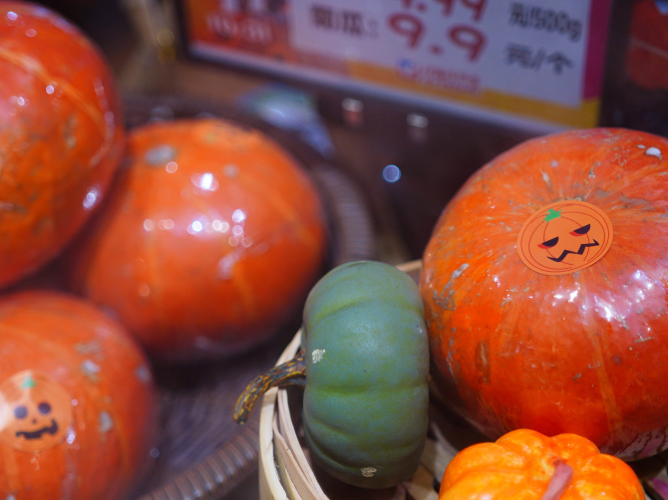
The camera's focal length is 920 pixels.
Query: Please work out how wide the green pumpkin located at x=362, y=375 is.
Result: Somewhere near 0.100 m.
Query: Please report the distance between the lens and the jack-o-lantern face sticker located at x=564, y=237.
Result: About 0.406 m from the camera.
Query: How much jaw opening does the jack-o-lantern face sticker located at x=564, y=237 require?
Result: I'd estimate 0.042 m.
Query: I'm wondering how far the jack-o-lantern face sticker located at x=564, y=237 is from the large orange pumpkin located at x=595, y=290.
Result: About 0.030 m, straight-line.
